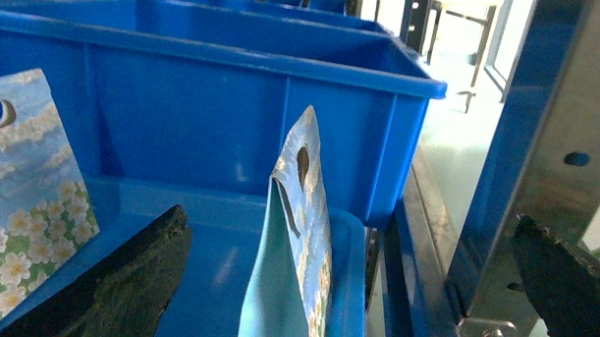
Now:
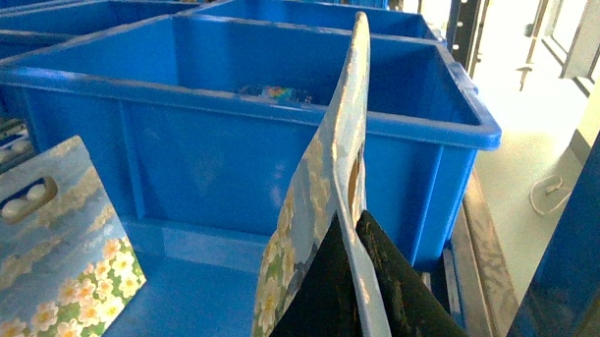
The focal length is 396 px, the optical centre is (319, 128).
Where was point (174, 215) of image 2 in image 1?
[132, 171]
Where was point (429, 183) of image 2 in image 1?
[384, 134]
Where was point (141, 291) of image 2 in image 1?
[94, 240]
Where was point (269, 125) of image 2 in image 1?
[235, 73]
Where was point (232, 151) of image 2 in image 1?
[197, 101]
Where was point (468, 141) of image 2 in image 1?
[419, 90]
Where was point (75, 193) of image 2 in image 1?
[33, 124]
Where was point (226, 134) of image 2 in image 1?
[192, 82]
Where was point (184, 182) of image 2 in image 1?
[145, 134]
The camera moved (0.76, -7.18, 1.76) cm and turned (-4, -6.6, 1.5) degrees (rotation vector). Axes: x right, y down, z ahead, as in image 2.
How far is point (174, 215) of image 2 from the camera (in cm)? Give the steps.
In image 1: (132, 171)
Lens distortion: small
With the camera's turn undone = (132, 171) rotated by (4, 6.6, -1.5) degrees = (187, 146)
Disparity in y = 146 - 215 = -69 px
Pixels from centre = 146 - 128 = 18 px
Depth = (focal length · move down - pixels from centre · move ahead) / disparity = (396 · (-7.18) - 18 · 1.76) / (-69) = (-2843.28 - 31.68) / (-69) = -2874.96 / (-69) = 41.7 cm
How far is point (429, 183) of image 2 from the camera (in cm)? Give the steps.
In image 1: (384, 134)
Lens distortion: small
With the camera's turn undone = (384, 134) rotated by (4, 6.6, -1.5) degrees = (432, 104)
Disparity in y = 104 - 183 = -79 px
Pixels from centre = 104 - 128 = -24 px
Depth = (focal length · move down - pixels from centre · move ahead) / disparity = (396 · (-7.18) - (-24) · 1.76) / (-79) = (-2843.28 - (-42.24)) / (-79) = -2801.04 / (-79) = 35.5 cm
